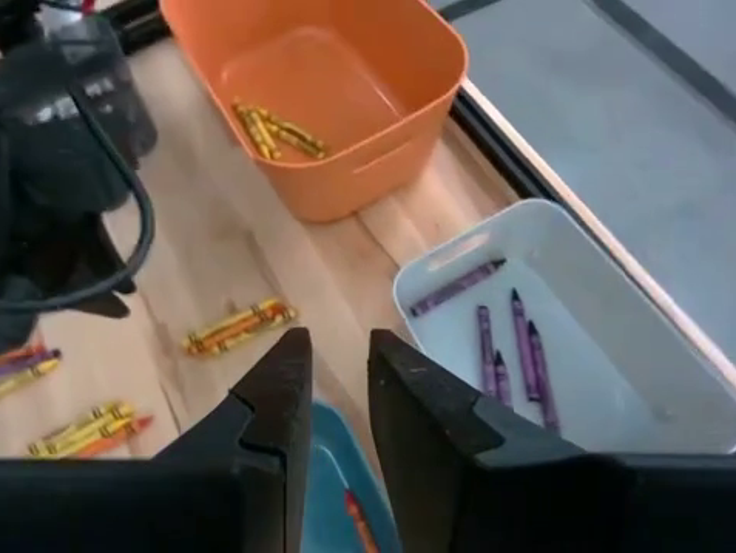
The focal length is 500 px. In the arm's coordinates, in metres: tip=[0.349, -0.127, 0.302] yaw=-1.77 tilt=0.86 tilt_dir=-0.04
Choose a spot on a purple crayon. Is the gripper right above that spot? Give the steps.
Purple crayon: pixel (477, 275)
Going straight down, the gripper lands at: (389, 483)
Gap right in the picture: about 0.086 m
Gap up in the picture: about 0.157 m
Picture right, in the arm's axes = (cos(yaw), sin(yaw)) = (cos(-1.77), sin(-1.77)) = (-0.198, -0.980)
Picture up, in the arm's axes = (-sin(yaw), cos(yaw)) = (0.980, -0.198)
Move = gap right * picture right + gap up * picture up = 0.086 * (-0.198, -0.980) + 0.157 * (0.980, -0.198) = (0.137, -0.115) m
New position = tip + move = (0.349, -0.127) + (0.137, -0.115) = (0.486, -0.242) m
Length of the move = sqrt(0.137^2 + (-0.115)^2) = 0.179 m
Lined up (within 0.02 m)? 0.179 >= 0.02, so no
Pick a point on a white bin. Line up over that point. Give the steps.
White bin: pixel (645, 400)
Going straight down, the gripper lands at: (389, 483)
Gap right in the picture: about 0.190 m
Gap up in the picture: about 0.051 m
Picture right, in the arm's axes = (cos(yaw), sin(yaw)) = (cos(-1.77), sin(-1.77)) = (-0.198, -0.980)
Picture up, in the arm's axes = (-sin(yaw), cos(yaw)) = (0.980, -0.198)
Move = gap right * picture right + gap up * picture up = 0.190 * (-0.198, -0.980) + 0.051 * (0.980, -0.198) = (0.012, -0.196) m
New position = tip + move = (0.349, -0.127) + (0.012, -0.196) = (0.361, -0.323) m
Length of the move = sqrt(0.012^2 + (-0.196)^2) = 0.196 m
Lined up already (within 0.02 m)? 0.196 >= 0.02, so no
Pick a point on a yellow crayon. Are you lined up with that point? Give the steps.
Yellow crayon: pixel (28, 376)
Going straight down, the gripper lands at: (389, 483)
Gap right in the picture: about -0.314 m
Gap up in the picture: about 0.093 m
Picture right, in the arm's axes = (cos(yaw), sin(yaw)) = (cos(-1.77), sin(-1.77)) = (-0.198, -0.980)
Picture up, in the arm's axes = (-sin(yaw), cos(yaw)) = (0.980, -0.198)
Move = gap right * picture right + gap up * picture up = -0.314 * (-0.198, -0.980) + 0.093 * (0.980, -0.198) = (0.153, 0.289) m
New position = tip + move = (0.349, -0.127) + (0.153, 0.289) = (0.502, 0.162) m
Length of the move = sqrt(0.153^2 + 0.289^2) = 0.327 m
Lined up (within 0.02 m)? 0.327 >= 0.02, so no
